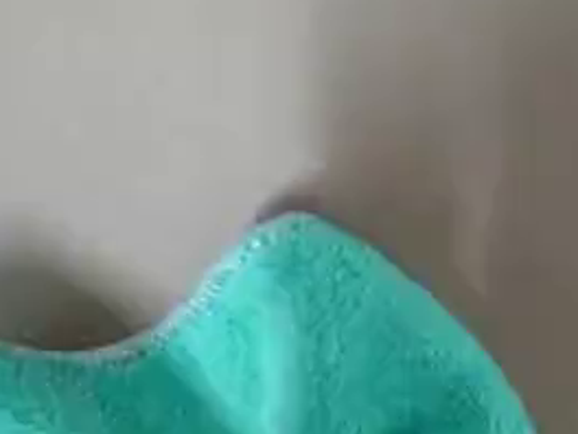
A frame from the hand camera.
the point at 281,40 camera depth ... 16 cm
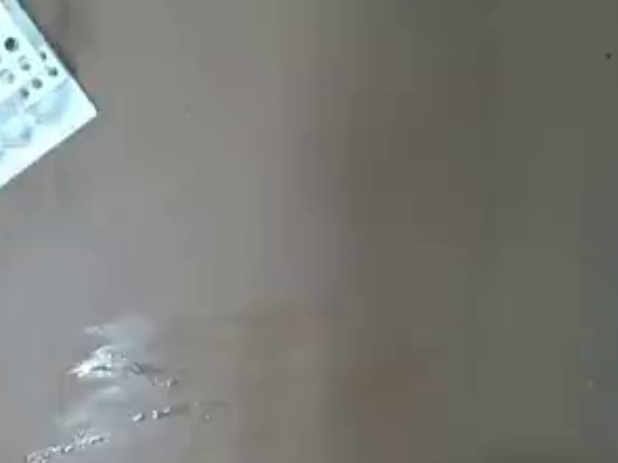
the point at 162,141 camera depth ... 58 cm
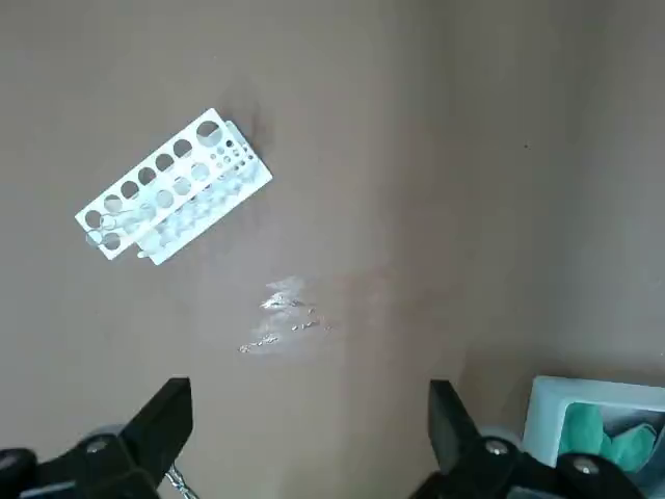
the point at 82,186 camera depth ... 58 cm
